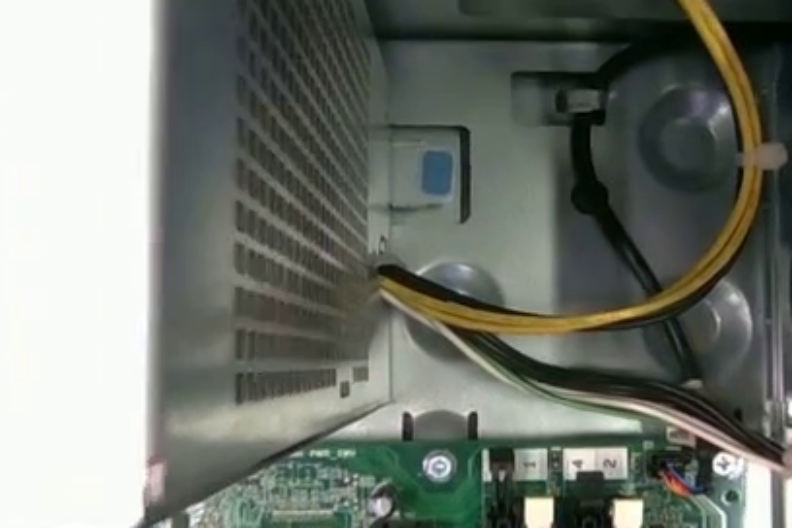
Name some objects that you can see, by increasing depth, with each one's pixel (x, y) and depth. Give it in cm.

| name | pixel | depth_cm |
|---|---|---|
| black cable | [589, 195] | 20.7 |
| black cable | [620, 63] | 20.7 |

